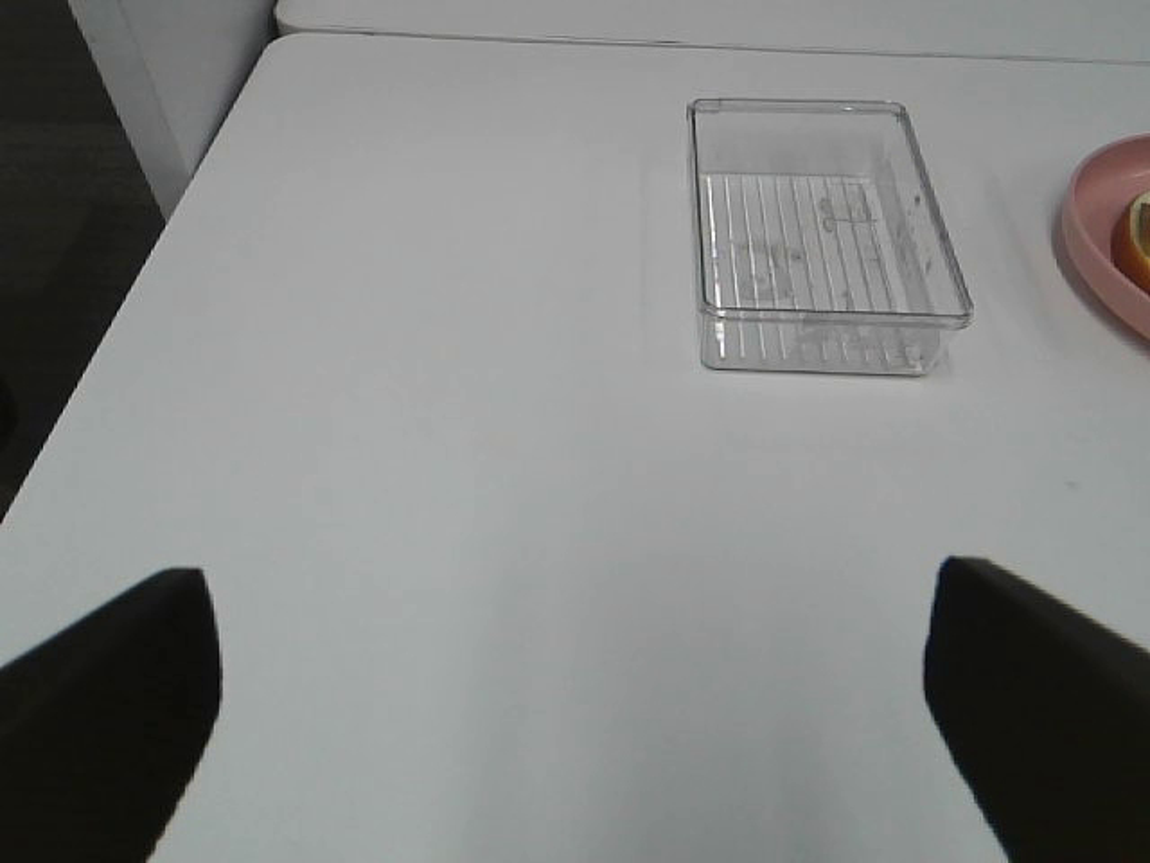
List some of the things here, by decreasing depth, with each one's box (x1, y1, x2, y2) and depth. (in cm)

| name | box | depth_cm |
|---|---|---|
| pink bowl | [1060, 135, 1150, 340] | 55.9 |
| clear plastic container | [688, 99, 972, 376] | 54.3 |
| orange fruit | [1112, 191, 1150, 293] | 51.6 |

